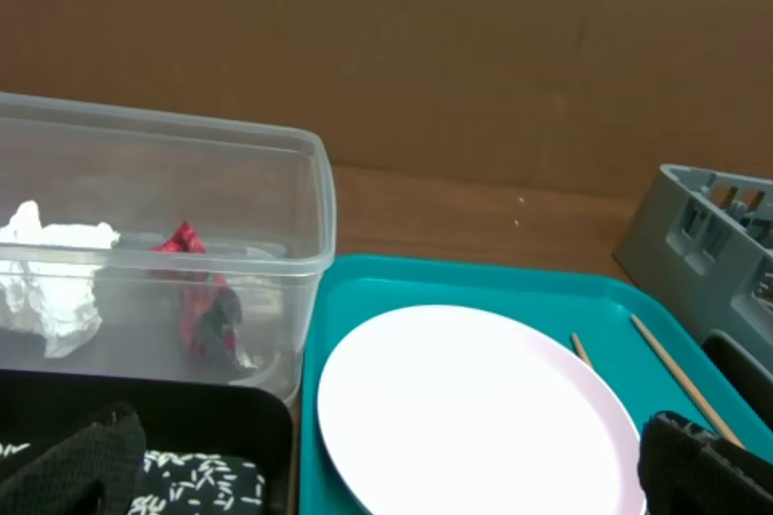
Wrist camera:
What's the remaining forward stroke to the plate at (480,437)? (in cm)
Approximately 14.9cm.
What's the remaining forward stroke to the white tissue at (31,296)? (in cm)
Approximately 13.3cm.
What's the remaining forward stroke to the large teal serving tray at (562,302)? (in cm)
Approximately 31.1cm.
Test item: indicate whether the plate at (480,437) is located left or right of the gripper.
Right.
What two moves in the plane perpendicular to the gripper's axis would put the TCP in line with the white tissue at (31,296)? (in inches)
6.6in left and 2.1in down.
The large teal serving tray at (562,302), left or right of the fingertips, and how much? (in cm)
14.3cm right.
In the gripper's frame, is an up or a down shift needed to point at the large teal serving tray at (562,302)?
Down.
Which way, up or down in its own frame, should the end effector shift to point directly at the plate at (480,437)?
Down.
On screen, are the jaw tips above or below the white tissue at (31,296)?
Below.
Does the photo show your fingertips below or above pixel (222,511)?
Above.
